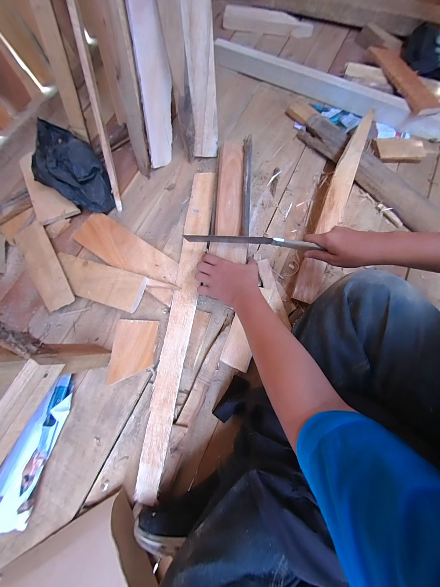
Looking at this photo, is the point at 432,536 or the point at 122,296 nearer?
the point at 432,536

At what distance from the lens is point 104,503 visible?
391 millimetres

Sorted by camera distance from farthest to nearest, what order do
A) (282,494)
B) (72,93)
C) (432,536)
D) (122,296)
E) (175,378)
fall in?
(72,93) → (122,296) → (175,378) → (282,494) → (432,536)

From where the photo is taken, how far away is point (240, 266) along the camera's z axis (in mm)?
422

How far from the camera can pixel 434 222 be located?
510mm

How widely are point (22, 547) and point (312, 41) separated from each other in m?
1.52

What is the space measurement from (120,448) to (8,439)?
20.0 centimetres

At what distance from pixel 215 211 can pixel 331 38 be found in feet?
2.72

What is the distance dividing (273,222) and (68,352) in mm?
515

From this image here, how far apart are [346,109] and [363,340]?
72.3 cm

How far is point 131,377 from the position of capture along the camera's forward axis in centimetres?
45.5

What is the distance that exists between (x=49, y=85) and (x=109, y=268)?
69.0 centimetres

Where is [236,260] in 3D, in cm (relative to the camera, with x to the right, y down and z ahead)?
(3.3, -6.9, 44.8)

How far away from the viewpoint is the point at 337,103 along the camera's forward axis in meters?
0.64

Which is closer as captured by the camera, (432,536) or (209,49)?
(432,536)

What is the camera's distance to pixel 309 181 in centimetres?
58.9

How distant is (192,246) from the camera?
1.715ft

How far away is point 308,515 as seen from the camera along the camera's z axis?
0.24m

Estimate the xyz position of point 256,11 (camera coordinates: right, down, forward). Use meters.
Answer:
(0.132, -1.009, 0.777)

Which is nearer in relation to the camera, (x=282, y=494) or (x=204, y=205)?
(x=282, y=494)

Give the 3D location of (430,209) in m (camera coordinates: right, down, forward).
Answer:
(0.499, -0.200, 0.515)

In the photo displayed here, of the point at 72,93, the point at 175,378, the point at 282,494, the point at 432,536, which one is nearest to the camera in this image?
the point at 432,536

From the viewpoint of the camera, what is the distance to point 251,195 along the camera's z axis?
58.2 centimetres
